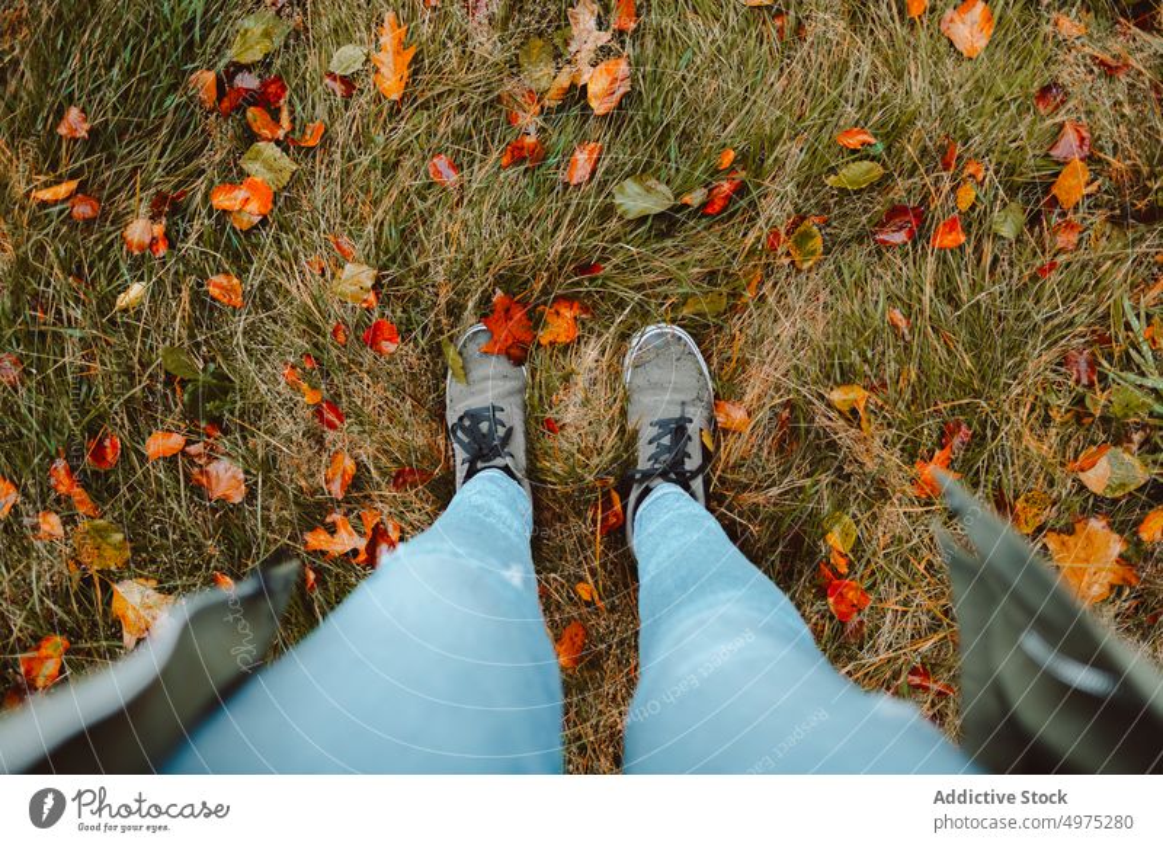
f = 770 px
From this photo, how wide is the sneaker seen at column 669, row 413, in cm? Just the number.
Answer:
8.1
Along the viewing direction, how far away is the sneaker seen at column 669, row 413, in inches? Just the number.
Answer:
29.4
